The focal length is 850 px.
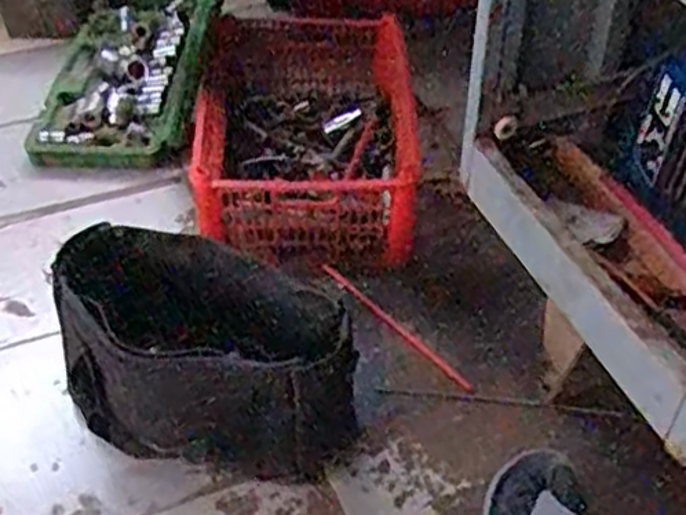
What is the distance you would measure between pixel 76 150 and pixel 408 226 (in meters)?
0.519

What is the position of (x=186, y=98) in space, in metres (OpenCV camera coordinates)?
(-0.227, -0.231, 1.234)

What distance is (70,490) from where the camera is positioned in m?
0.897

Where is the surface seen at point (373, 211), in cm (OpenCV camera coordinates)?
(4.0, -6.0, 110.7)

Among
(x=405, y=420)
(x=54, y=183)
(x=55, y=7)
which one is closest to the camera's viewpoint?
(x=405, y=420)

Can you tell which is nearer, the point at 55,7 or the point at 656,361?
the point at 656,361

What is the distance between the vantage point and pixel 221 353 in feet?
3.147

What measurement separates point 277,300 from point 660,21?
497 mm

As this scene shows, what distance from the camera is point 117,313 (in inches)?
36.09

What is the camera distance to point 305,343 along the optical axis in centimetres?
98.4

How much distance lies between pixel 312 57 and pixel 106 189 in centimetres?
37.0

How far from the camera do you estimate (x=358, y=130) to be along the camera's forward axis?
1.269 m

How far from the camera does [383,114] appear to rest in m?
1.310

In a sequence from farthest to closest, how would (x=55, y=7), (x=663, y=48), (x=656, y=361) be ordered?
(x=55, y=7) > (x=663, y=48) > (x=656, y=361)

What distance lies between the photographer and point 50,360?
1011 mm

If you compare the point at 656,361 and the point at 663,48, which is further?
the point at 663,48

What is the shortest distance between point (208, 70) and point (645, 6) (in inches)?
25.15

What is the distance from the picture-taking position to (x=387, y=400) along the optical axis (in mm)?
982

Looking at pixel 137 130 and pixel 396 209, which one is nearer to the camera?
pixel 396 209

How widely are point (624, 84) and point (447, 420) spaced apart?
1.347 feet

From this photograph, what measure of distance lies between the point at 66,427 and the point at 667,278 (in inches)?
25.95

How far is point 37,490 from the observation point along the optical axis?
35.28 inches

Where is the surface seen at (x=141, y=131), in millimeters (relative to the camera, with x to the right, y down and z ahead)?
(-303, -189, 1277)
